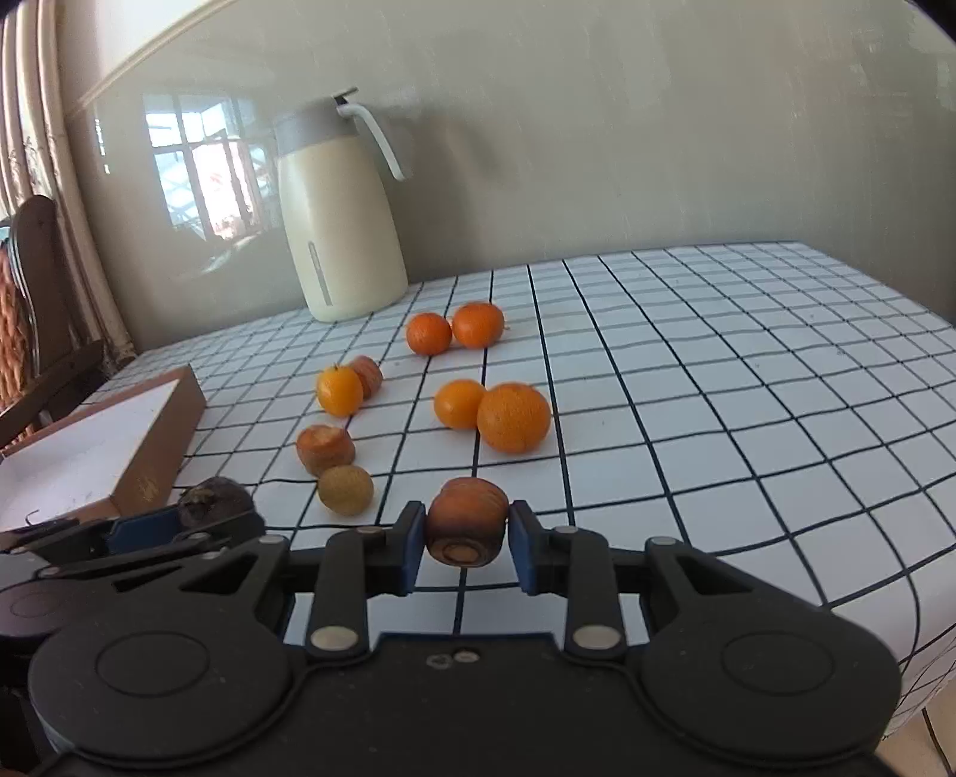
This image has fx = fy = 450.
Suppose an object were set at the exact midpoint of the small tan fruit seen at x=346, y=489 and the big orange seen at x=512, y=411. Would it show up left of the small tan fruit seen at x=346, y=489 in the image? no
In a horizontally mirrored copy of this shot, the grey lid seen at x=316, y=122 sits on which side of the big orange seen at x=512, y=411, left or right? right
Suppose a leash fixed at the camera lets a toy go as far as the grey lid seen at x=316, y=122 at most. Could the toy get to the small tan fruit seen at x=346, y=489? yes
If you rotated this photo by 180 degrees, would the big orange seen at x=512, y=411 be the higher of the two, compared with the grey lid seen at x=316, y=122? yes
